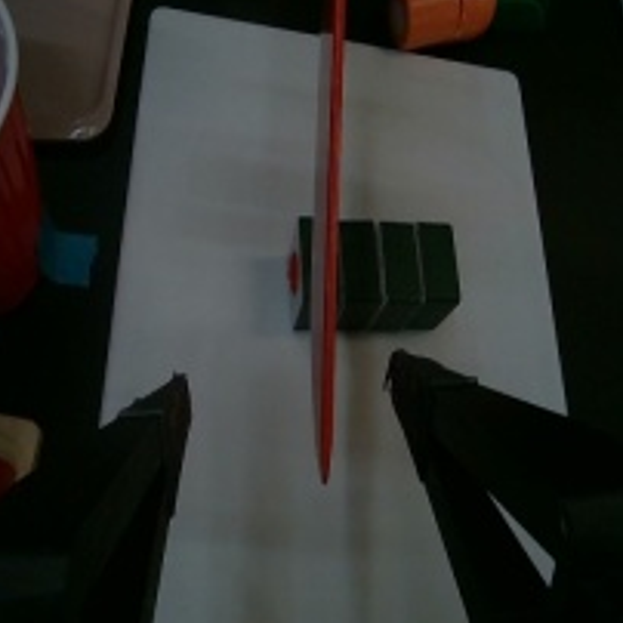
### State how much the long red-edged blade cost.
Can't tell the price from the photo.

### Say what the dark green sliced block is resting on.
The dark green sliced block is resting on the pale board.

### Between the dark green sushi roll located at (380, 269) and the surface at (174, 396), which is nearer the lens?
surface at (174, 396)

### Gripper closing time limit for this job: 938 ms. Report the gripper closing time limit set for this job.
The gripper closing time limit is 938 ms.

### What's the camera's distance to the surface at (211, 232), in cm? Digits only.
32.0

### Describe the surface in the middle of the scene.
It is a flat, pale board with rounded corners, lying on a dark surface.

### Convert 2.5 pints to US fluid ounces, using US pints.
40 US fluid ounces.

